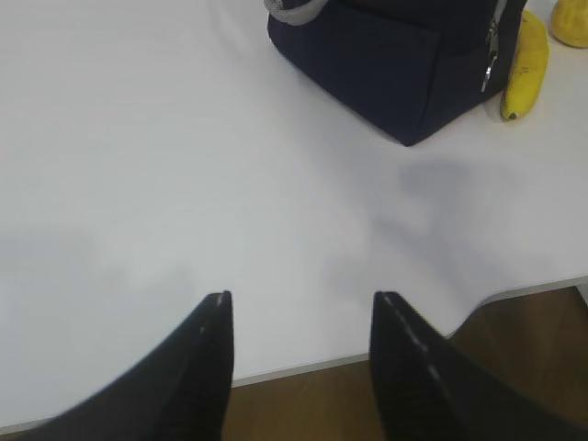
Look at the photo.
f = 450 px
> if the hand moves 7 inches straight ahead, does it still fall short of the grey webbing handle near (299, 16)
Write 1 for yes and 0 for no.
1
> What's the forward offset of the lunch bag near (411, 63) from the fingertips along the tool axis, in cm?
22 centimeters.
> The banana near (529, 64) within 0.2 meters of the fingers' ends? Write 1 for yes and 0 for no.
0
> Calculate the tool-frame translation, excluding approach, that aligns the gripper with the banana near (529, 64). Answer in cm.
Right by 19 centimeters / up by 5 centimeters.
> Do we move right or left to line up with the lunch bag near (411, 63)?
Right.
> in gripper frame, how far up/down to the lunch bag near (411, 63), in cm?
Up by 6 centimeters.
